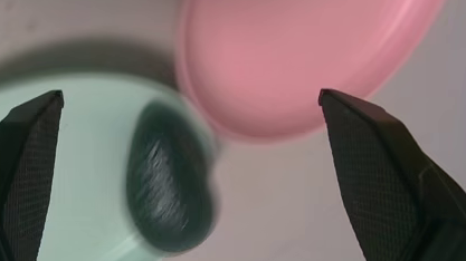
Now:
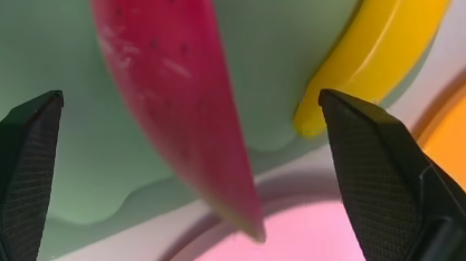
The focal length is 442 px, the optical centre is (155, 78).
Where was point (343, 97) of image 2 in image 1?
on the gripper
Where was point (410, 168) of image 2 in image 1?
on the gripper
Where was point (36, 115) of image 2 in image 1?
on the gripper
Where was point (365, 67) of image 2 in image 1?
out of view
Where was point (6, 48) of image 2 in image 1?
out of view
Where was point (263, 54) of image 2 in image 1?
out of view
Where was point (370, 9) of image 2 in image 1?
out of view
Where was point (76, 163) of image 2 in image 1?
out of view
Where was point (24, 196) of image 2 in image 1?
on the gripper
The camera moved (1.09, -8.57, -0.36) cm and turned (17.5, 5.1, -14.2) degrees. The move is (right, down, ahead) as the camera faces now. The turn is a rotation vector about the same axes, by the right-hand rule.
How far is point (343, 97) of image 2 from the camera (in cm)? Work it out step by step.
In image 1: it moves with the camera, so can't triangulate
Depth by eye ≈ 11.5 cm
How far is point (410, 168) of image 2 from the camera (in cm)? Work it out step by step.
In image 1: it moves with the camera, so can't triangulate
Depth by eye ≈ 8.6 cm
